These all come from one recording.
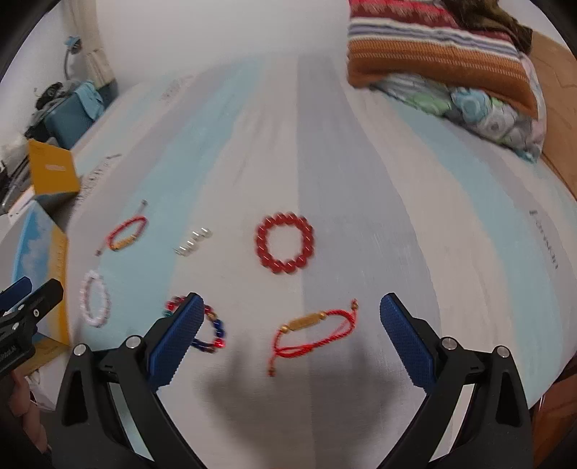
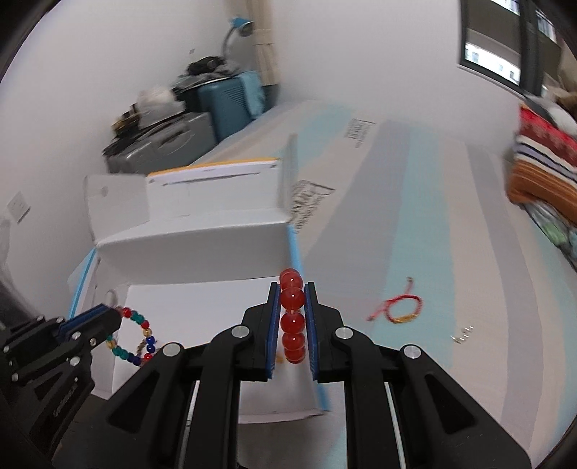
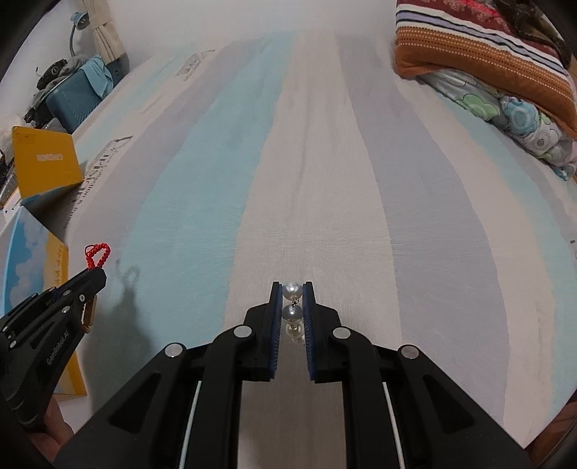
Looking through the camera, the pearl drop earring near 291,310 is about 0.113 m away.
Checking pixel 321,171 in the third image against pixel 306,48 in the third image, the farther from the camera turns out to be pixel 306,48 in the third image.
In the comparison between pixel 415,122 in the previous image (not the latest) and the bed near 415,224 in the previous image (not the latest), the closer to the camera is the bed near 415,224 in the previous image (not the latest).
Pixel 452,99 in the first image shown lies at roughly 0.464 m from the camera.
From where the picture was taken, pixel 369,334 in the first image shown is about 0.189 m away.
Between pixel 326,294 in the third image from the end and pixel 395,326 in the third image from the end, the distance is 0.127 m.
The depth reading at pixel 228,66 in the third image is 0.527 m.
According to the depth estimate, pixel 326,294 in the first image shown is 0.215 m from the camera.
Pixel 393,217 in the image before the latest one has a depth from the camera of 0.487 m.
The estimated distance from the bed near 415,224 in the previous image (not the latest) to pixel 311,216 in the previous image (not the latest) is 0.249 m.
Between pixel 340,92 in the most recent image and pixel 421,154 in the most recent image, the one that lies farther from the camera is pixel 340,92 in the most recent image.
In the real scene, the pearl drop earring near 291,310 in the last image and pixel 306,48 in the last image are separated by 0.831 m, point to point.
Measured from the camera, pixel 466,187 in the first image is 0.311 m away.
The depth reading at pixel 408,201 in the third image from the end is 0.289 m.
